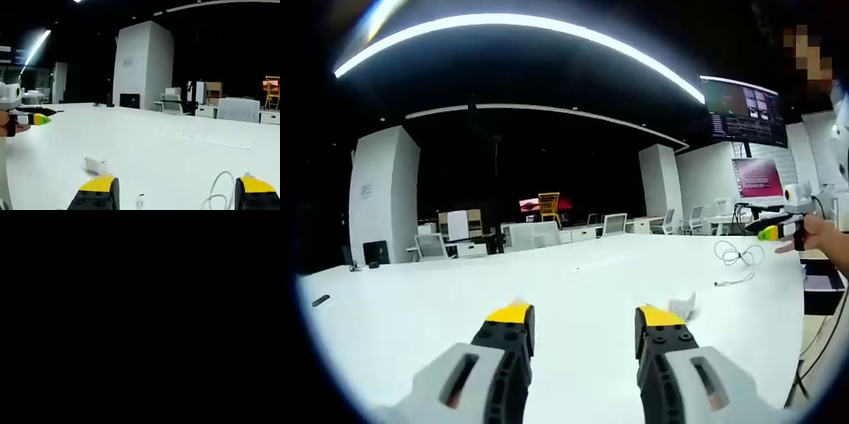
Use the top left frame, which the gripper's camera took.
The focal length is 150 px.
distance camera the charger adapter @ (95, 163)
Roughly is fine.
0.3 m

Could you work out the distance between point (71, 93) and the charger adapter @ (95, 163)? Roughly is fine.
4.8 m

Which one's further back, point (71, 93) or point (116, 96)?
point (71, 93)

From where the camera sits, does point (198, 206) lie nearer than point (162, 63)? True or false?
true

